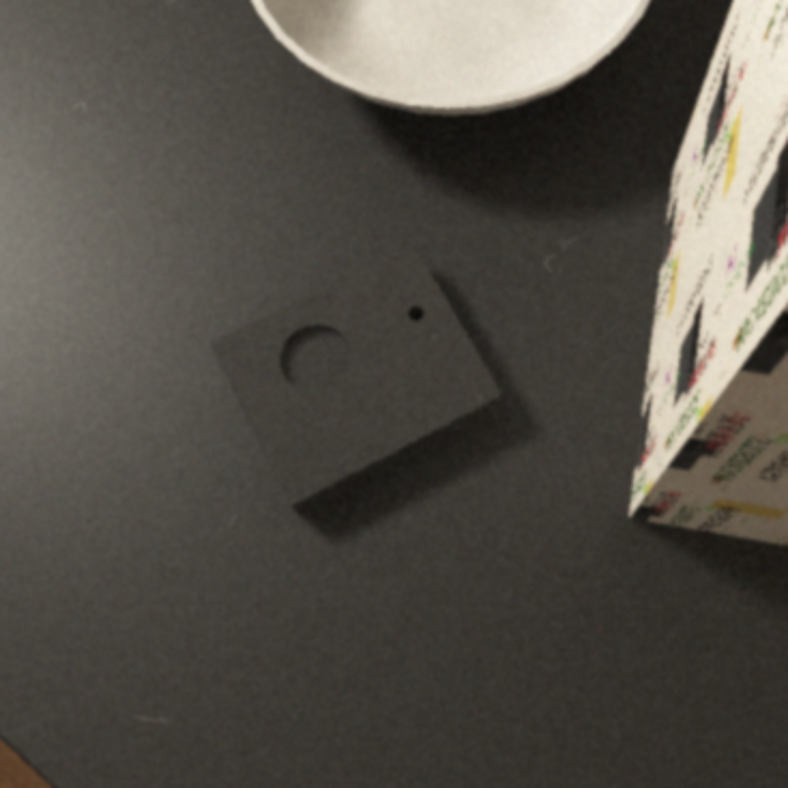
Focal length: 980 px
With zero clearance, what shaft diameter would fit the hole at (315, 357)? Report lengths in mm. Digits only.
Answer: 24
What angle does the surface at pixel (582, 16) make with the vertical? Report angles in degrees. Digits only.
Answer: 53
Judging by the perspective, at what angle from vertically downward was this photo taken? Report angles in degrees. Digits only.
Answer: 19
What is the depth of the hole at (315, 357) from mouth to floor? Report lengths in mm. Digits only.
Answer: 3
